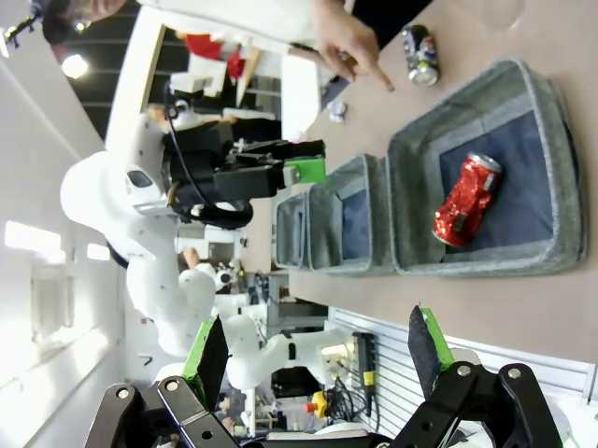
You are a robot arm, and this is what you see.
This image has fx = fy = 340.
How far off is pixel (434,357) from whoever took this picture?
The z-distance from the camera to pixel (434,357) is 0.1 metres.
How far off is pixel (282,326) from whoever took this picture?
The z-distance from the camera to pixel (282,326) is 2.2 metres.
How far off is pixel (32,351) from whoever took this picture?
The z-distance from the camera to pixel (32,351) is 2.1 metres.
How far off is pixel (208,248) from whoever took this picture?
The z-distance from the camera to pixel (208,248) is 6.5 metres.
